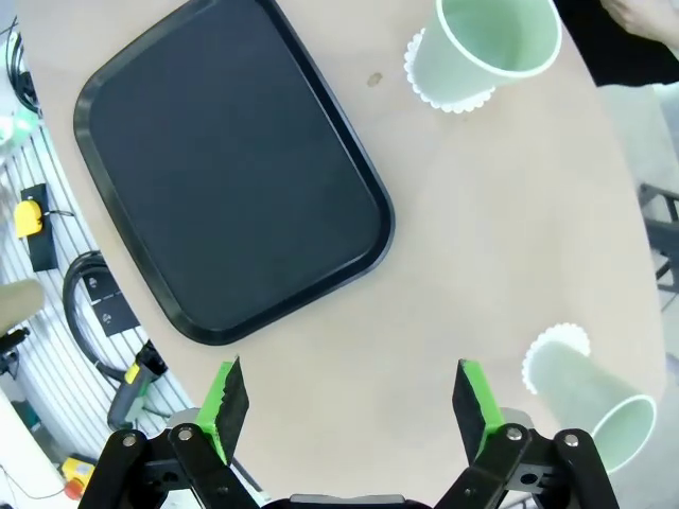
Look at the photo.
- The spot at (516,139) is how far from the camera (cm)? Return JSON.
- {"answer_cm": 35.5}
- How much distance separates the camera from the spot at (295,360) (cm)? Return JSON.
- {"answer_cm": 40.9}
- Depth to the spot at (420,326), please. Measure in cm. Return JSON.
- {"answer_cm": 40.0}
